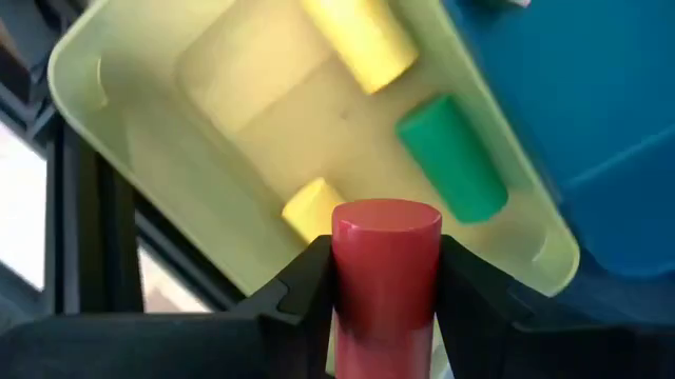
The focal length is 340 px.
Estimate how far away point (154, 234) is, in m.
0.20
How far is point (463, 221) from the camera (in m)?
0.18
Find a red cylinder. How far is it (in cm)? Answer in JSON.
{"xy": [385, 276], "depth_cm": 8.3}
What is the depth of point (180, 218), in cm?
14.4
